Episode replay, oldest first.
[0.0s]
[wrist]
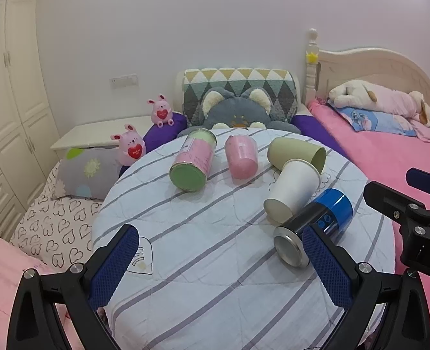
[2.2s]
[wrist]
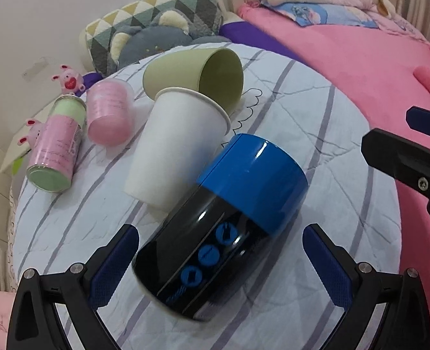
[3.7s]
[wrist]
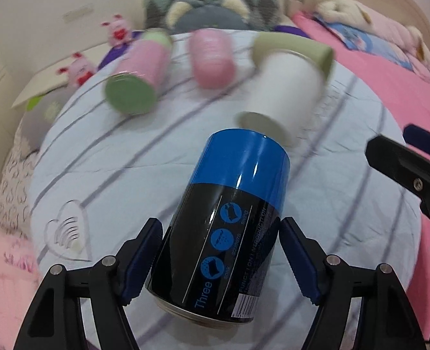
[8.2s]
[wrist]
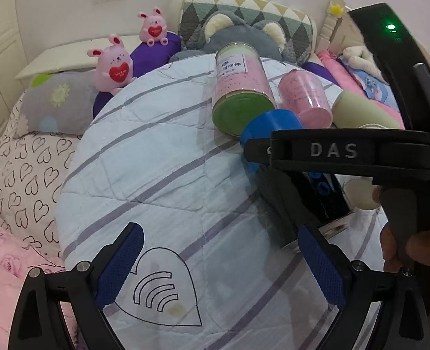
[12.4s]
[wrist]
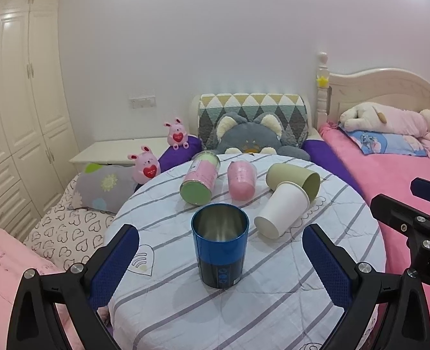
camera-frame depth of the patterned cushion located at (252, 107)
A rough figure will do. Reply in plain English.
Its depth is about 1101 mm.

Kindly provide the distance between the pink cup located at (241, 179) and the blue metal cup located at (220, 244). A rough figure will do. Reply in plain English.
~212 mm

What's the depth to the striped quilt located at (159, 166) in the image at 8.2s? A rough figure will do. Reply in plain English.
It's roughly 177 mm from the lens.

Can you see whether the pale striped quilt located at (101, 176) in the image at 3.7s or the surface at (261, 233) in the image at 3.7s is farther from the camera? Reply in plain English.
My answer is the pale striped quilt located at (101, 176) in the image at 3.7s.

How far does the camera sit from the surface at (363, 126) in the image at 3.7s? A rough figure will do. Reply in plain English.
About 199 mm from the camera.

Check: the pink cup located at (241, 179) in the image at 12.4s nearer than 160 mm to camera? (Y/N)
N.

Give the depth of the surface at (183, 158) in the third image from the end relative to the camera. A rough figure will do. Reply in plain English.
Roughly 185 mm.

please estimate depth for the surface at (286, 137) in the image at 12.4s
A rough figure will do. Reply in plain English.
Roughly 1070 mm.

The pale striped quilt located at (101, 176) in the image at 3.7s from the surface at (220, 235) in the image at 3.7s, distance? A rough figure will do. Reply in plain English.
Around 150 mm, point to point.

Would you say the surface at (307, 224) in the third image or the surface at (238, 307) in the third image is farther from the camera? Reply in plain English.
The surface at (307, 224) in the third image, I'd say.

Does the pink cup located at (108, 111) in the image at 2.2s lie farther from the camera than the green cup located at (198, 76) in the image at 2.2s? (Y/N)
Y.

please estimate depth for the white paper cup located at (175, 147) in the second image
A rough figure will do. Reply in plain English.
I'd say 133 mm.

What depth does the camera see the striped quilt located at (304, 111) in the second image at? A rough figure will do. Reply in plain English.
Roughly 192 mm from the viewpoint.

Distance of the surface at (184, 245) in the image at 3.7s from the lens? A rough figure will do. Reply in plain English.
88 mm, roughly.

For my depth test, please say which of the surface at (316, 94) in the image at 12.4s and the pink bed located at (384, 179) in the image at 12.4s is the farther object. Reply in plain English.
The surface at (316, 94) in the image at 12.4s is the more distant one.

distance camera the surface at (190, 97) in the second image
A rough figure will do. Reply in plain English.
Depth: 136 mm.

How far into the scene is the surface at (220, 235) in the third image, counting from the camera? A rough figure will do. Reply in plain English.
Roughly 88 mm from the viewpoint.

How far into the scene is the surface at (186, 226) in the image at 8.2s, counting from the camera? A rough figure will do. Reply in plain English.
Looks like 151 mm.

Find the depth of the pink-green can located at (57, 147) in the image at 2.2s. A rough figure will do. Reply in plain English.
About 181 mm.

